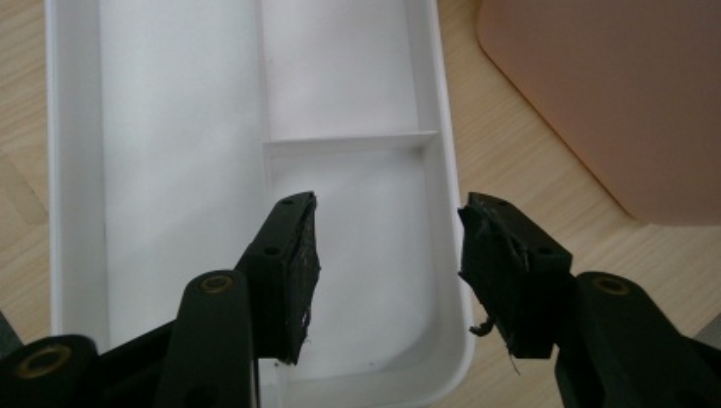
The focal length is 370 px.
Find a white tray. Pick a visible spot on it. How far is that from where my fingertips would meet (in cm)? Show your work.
Where the fingertips would meet: at (392, 228), depth ≈ 11.4 cm
White tray: at (232, 104), depth ≈ 17.5 cm
Ahead = object depth - fingertip depth = 17.5 - 11.4 = 6.1 cm
Right of the fingertips ≈ -7.1 cm
Down from the fingertips ≈ -5.5 cm
Straight-line distance = sqrt(ahead^2 + right^2 + down^2) = sqrt(6.1^2 + (-7.1)^2 + (-5.5)^2) = 10.9 cm
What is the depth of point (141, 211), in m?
0.167
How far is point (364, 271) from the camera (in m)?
0.175
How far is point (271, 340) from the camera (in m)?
0.079
